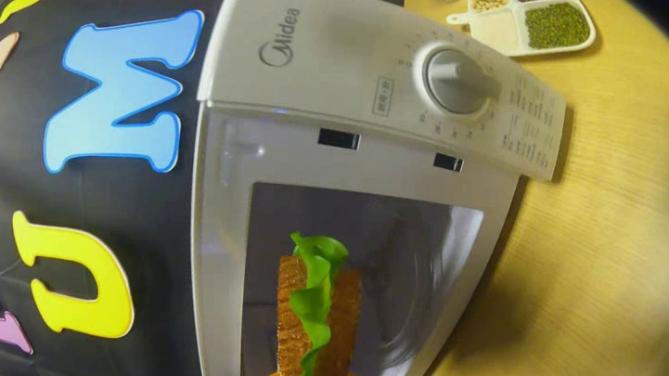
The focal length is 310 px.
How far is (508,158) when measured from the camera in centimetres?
16.1

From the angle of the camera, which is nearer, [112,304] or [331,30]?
[331,30]

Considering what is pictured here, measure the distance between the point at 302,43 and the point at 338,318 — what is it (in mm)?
124

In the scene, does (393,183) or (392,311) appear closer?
(393,183)

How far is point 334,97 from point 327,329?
105mm

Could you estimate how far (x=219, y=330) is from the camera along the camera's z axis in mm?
152

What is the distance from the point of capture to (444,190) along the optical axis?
180 millimetres

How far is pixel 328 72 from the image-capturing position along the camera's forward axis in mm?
111

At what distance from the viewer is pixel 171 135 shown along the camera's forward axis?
428 mm

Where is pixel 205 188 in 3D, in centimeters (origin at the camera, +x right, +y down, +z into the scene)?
(-6.0, -0.2, 13.0)

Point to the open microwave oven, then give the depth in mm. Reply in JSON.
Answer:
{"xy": [359, 188], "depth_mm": 162}

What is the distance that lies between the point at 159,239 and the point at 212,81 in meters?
0.436

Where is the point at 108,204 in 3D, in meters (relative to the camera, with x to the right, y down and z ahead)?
(-0.382, 0.009, 0.397)

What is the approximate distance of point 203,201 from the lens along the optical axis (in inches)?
5.17

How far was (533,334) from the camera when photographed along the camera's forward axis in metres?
0.172

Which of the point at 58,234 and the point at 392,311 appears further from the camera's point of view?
the point at 58,234

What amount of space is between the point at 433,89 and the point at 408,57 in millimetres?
21

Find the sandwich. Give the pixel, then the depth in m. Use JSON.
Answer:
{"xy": [317, 328], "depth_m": 0.097}

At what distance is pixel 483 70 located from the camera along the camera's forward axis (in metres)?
0.128
